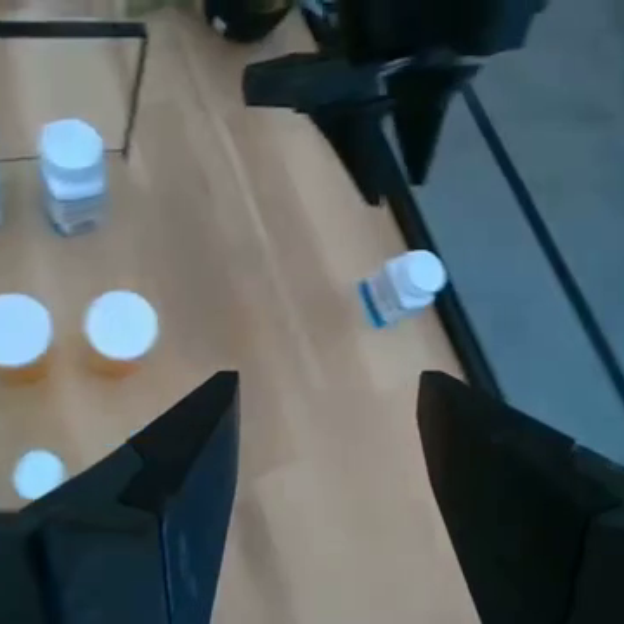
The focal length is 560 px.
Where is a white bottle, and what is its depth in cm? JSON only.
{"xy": [397, 292], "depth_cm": 48.7}
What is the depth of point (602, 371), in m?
1.749
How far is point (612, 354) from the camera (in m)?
1.788
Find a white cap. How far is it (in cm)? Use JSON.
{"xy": [9, 321], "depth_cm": 32.7}
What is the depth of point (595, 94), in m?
2.226
